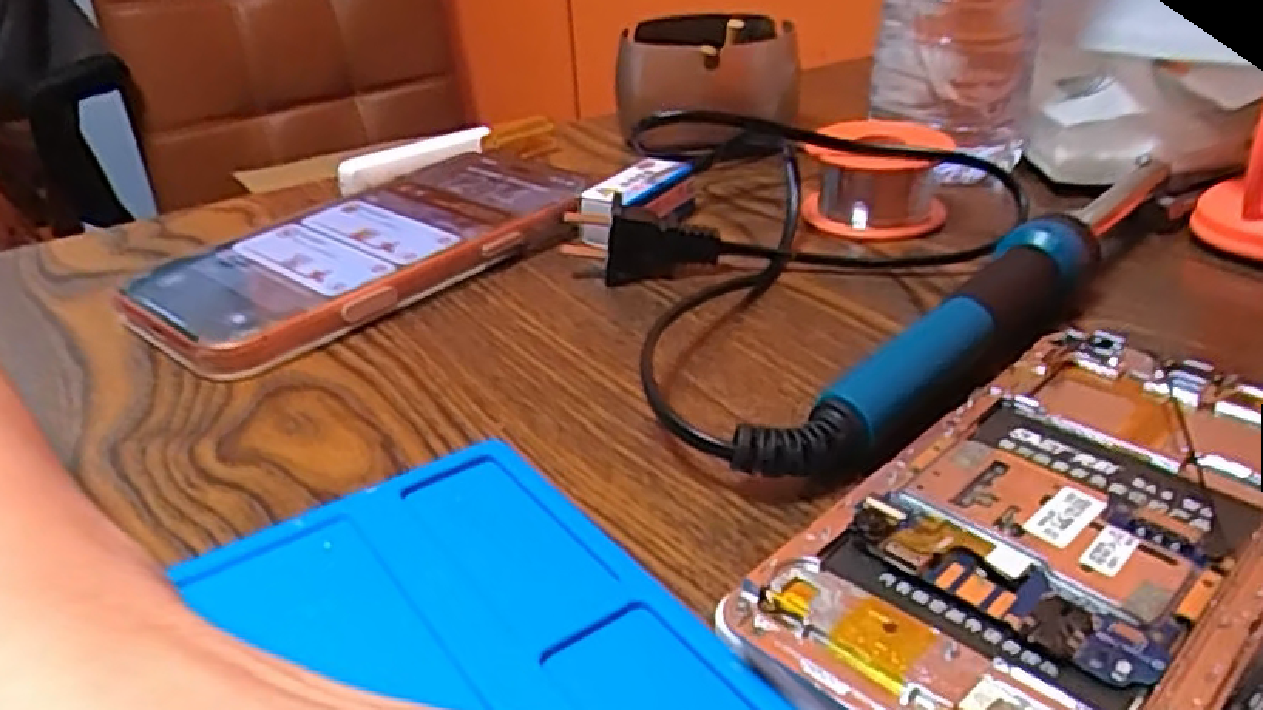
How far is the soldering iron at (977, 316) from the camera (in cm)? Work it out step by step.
Edge pixels: (748, 474), (1168, 170)
Real size across the line of sight ≈ 14.9 cm
Size in the image = √((1168 − 748)² + (474 − 170)²) = 518 px
Focal length ≈ 950 px
Distance = focal length × real size / size in the image = 950 × 14.9 / 518 = 27.3 cm
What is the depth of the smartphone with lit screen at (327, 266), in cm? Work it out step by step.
Edge pixels: (149, 341), (586, 177)
Real size across the line of sight ≈ 16.7 cm
Size in the image = √((586 − 149)² + (341 − 177)²) = 467 px
Distance = focal length × real size / size in the image = 950 × 16.7 / 467 = 34.0 cm
